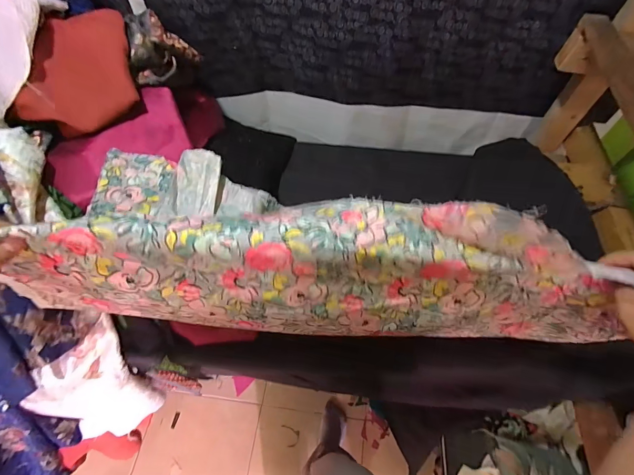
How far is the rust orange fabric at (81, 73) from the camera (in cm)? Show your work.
Endpoints: (14, 98), (139, 98)
True size ≈ 19.9 cm
Apparent size = 139 - 14 = 125 px
Focal length ≈ 330 px
Depth = focal length · true size / apparent size = 330 · 19.9 / 125 = 52.5 cm
